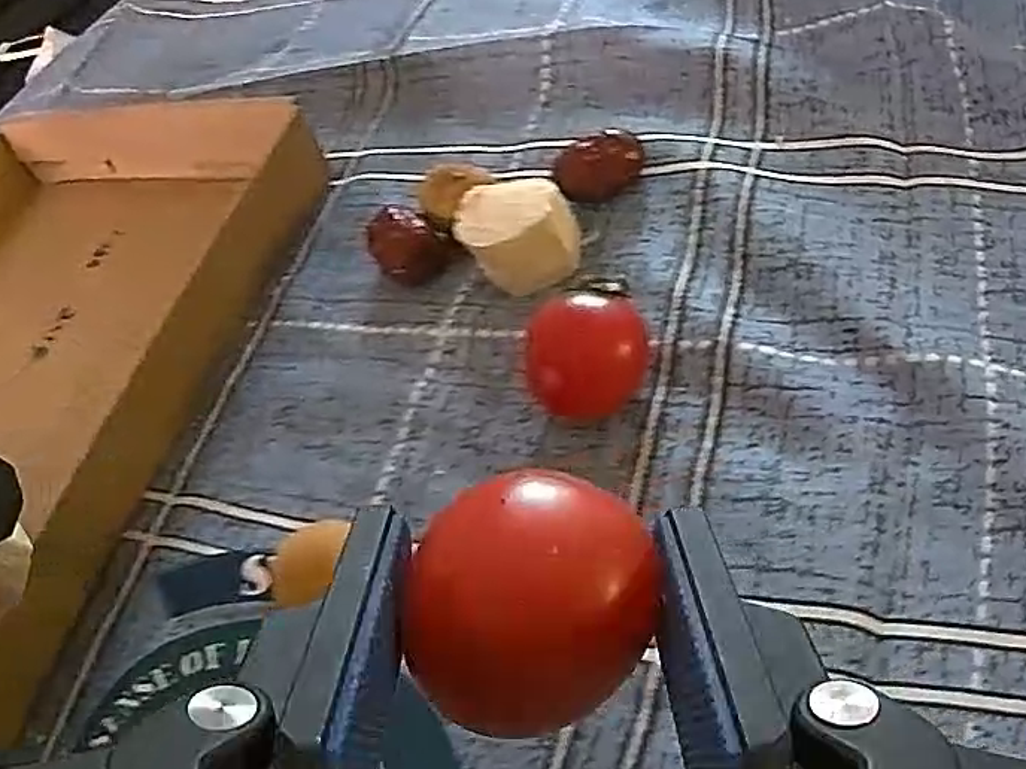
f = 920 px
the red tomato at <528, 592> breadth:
3.0 cm.
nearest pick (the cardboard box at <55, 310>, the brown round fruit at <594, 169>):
The brown round fruit.
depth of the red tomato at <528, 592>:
10.1 cm.
